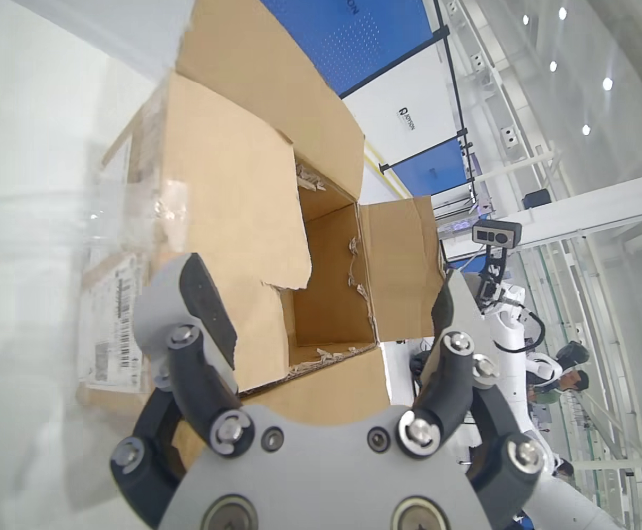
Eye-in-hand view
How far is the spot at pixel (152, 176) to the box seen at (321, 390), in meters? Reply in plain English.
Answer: ~0.22 m
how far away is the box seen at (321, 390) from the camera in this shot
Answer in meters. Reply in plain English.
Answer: I'd say 0.23 m.
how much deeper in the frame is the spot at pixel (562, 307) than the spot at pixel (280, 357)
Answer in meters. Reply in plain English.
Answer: Estimated 4.82 m.
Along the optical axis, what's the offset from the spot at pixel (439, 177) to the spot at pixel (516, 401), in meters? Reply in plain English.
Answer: That's about -3.26 m.
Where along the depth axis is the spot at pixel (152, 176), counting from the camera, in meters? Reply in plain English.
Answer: I'd estimate 0.16 m.
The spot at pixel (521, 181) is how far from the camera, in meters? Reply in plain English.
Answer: The spot at pixel (521, 181) sits about 4.89 m away.
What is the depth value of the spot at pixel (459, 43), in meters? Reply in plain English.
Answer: The depth is 4.37 m.
